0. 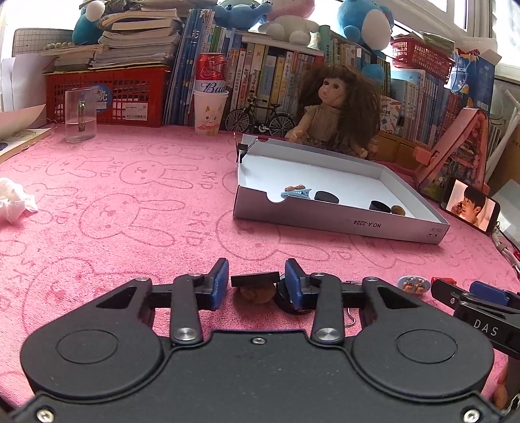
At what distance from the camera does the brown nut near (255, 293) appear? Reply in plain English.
Around 15.2 centimeters.
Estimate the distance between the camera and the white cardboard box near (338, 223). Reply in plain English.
The depth is 25.2 centimeters.
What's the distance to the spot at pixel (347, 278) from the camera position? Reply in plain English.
Maybe 19.7 centimeters.
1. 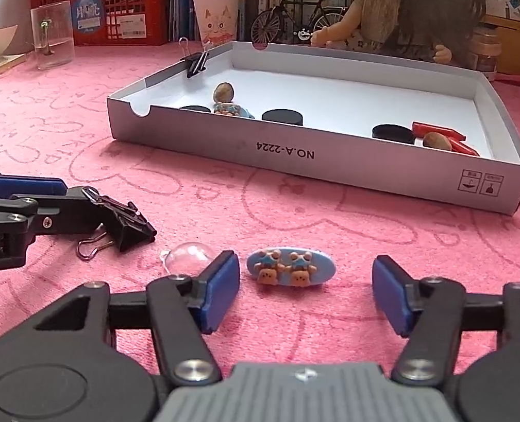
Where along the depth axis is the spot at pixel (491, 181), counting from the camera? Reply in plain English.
The depth is 19.5 centimeters.
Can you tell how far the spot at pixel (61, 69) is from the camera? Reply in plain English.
Roughly 51.5 centimeters from the viewpoint.
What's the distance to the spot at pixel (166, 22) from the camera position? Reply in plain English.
The spot at pixel (166, 22) sits about 61.2 centimeters away.
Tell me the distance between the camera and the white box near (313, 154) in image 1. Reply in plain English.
23.0 centimeters, roughly.
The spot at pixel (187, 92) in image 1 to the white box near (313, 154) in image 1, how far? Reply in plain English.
Roughly 19.3 centimeters in a straight line.
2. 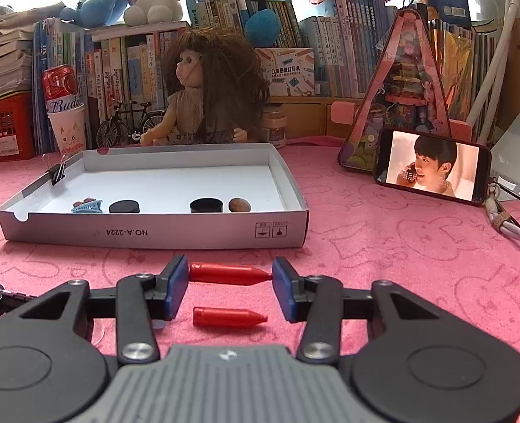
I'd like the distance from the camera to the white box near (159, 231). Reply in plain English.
Depth: 24.7 centimeters.
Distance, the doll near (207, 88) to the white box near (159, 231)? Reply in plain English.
30.2 centimeters
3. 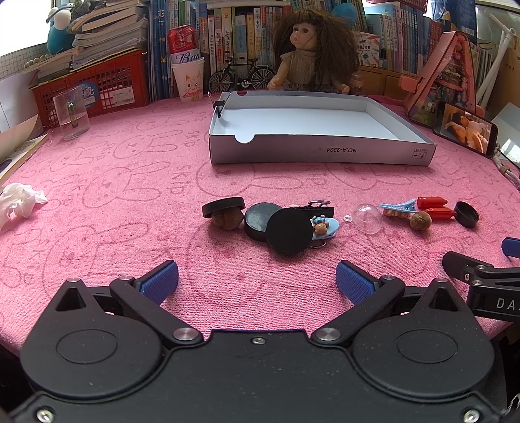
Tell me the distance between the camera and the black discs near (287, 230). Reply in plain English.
I'd estimate 16.7 centimeters.
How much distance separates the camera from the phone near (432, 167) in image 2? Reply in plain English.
Roughly 37.0 centimeters from the viewpoint.
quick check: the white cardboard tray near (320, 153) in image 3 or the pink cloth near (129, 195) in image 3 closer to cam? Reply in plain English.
That would be the pink cloth.
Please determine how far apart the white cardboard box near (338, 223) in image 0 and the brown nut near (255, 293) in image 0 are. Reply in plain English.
It's about 13.8 centimeters.
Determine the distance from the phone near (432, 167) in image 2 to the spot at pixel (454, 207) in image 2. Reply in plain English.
It comes to 6.2 centimeters.
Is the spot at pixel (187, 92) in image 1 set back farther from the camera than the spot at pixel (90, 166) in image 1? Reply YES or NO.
YES
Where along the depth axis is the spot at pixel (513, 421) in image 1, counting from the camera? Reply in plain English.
The spot at pixel (513, 421) in image 1 sits about 4.0 centimeters away.
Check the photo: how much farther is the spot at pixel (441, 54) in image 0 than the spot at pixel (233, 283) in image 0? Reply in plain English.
Around 33.0 centimeters, I think.
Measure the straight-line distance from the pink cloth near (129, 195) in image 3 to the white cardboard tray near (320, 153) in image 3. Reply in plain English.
21.1 centimeters
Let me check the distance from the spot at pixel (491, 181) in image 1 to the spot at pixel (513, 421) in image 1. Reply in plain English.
About 19.1 centimeters, straight-line.
